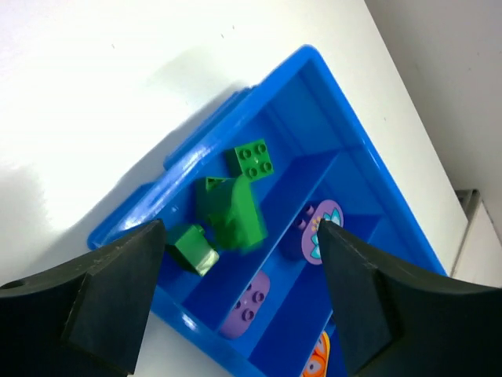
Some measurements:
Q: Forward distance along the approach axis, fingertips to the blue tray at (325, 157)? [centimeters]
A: Approximately 11.4 cm.
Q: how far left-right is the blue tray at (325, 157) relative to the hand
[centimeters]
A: Around 7.1 cm to the right.
